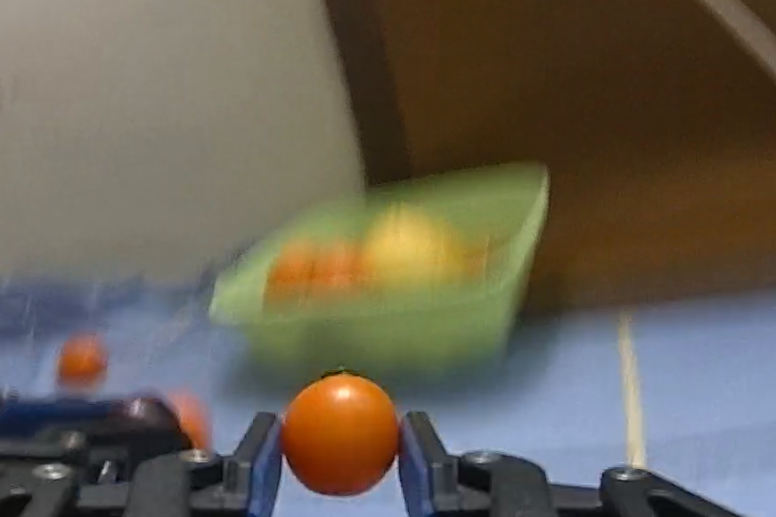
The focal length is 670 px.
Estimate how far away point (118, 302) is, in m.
0.52
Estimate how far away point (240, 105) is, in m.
0.51
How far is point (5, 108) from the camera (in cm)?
56.0
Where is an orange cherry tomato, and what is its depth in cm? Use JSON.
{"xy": [340, 435], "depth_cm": 13.7}
